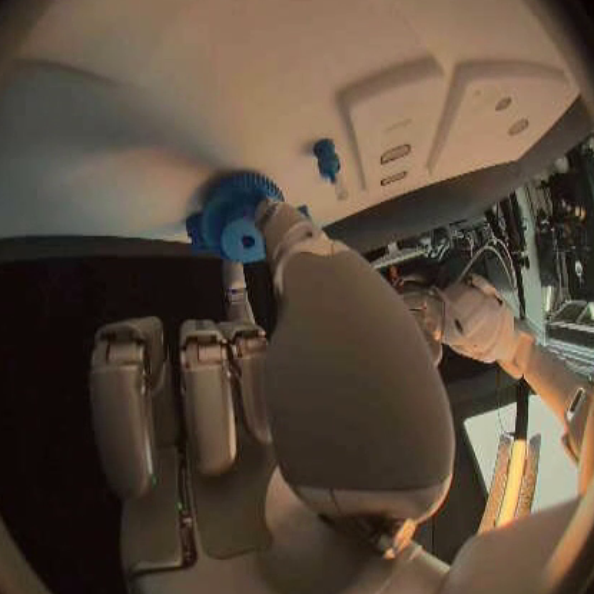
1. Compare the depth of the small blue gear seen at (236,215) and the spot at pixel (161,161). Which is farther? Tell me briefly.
I'd go with the small blue gear seen at (236,215).
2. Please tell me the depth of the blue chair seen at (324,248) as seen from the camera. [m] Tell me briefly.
I can't answer that: there isn't a blue chair in the photo.
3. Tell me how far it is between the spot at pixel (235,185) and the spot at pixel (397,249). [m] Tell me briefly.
That's roughly 1.594 m.
